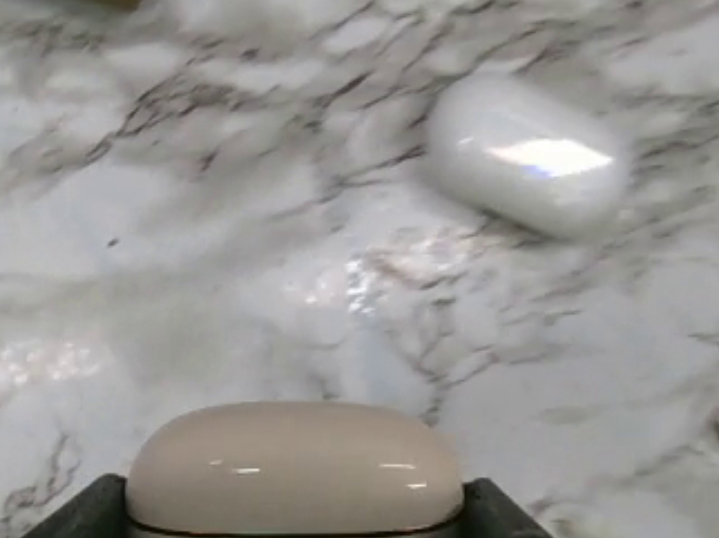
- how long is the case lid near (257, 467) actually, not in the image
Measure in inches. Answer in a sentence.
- It measures roughly 2.0 in.
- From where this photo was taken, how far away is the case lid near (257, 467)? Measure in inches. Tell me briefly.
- About 5.0 in from the camera.
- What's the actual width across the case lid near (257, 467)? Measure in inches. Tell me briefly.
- Approximately 0.8 in.
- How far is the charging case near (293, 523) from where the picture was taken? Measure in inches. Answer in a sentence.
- It's about 5.0 in away.
